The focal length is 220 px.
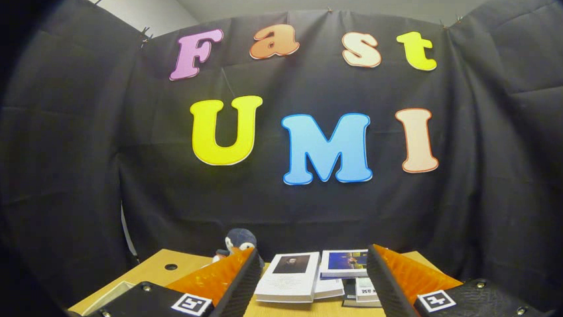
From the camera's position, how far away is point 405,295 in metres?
0.068

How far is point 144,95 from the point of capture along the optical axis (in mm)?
944

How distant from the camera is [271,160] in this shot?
2.837 ft

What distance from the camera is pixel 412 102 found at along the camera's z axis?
797 mm

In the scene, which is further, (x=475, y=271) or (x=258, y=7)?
(x=258, y=7)

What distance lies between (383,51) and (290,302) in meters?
1.183

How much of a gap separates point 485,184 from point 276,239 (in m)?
0.925

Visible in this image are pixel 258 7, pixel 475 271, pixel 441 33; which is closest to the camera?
pixel 475 271

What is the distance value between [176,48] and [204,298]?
129.9cm

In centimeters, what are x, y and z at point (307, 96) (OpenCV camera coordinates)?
(10.1, -29.5, 86.3)

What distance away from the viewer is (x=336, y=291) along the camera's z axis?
0.467m

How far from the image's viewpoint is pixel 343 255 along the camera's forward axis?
24.15 inches

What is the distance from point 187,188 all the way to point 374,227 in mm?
821

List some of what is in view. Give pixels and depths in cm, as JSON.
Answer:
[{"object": "small plush toy", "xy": [239, 241], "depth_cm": 62.2}]

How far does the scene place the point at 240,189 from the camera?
2.863 ft

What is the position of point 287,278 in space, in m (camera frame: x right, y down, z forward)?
(0.005, 0.385, 0.528)

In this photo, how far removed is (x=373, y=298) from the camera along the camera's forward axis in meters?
0.410
